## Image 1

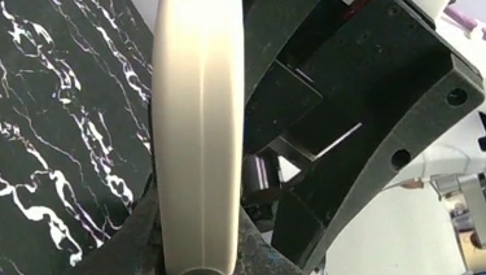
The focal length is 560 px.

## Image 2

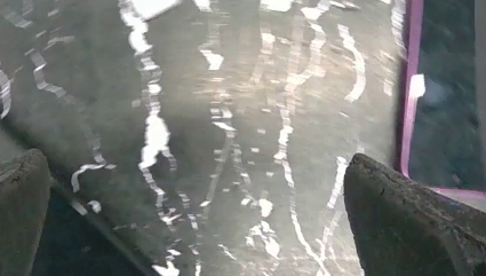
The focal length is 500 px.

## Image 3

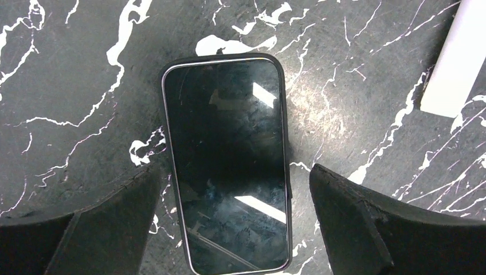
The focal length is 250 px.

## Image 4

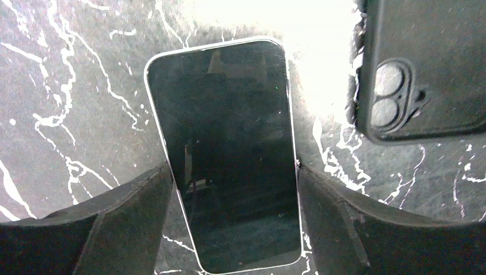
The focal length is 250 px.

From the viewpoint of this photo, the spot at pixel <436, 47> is 12 centimeters away.
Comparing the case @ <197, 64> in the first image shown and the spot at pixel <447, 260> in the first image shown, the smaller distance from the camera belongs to the case @ <197, 64> in the first image shown.
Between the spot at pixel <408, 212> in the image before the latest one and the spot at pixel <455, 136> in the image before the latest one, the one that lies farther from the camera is the spot at pixel <455, 136> in the image before the latest one.
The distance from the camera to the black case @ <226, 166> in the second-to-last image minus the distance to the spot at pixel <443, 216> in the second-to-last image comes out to 8 centimeters.
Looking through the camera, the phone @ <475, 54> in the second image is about 26 centimeters away.
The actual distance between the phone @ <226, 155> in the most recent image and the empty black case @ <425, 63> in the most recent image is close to 11 centimeters.
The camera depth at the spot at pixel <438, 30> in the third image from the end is 26 centimeters.
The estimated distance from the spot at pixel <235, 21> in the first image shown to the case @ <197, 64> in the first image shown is 1 centimeter.
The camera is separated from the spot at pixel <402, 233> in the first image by 308 centimeters.
